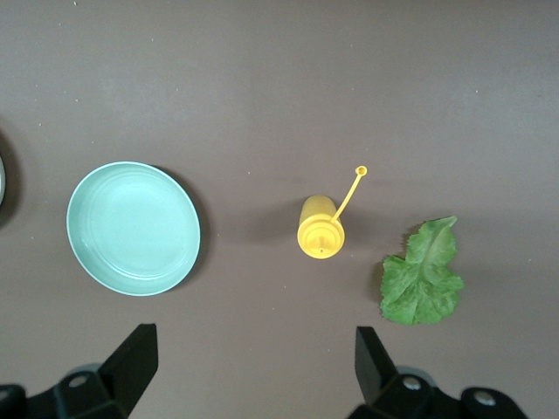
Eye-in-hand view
Measure the gap from the fingertips to the leaf. Something like 15.0 inches.
